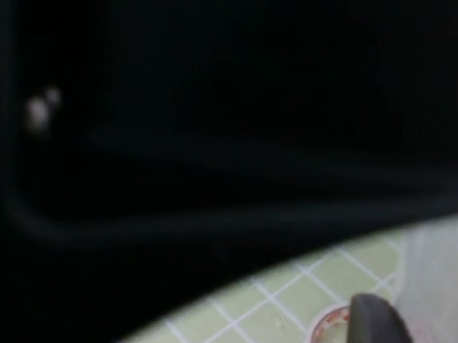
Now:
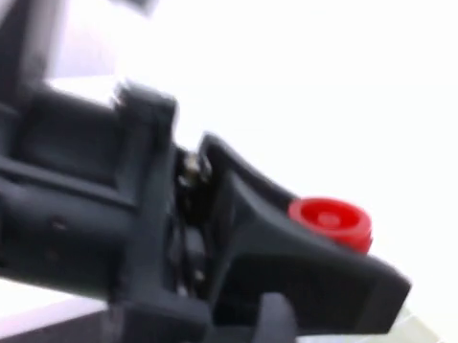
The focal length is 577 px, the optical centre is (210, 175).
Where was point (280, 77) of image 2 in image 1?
out of view
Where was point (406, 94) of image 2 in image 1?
out of view
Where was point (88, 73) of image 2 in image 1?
out of view
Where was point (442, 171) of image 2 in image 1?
out of view
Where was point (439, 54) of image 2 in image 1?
out of view
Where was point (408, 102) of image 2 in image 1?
out of view
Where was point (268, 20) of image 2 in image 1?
out of view
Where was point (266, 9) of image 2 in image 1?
out of view
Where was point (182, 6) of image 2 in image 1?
out of view
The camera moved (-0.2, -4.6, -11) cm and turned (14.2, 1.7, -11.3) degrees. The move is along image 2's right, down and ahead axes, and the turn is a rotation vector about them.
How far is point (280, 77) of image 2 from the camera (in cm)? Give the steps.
Match in image 1: out of view, so can't triangulate
Depth by eye ≈ 88.3 cm
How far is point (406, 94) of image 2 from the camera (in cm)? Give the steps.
Match in image 1: out of view, so can't triangulate
Depth by eye ≈ 72.4 cm
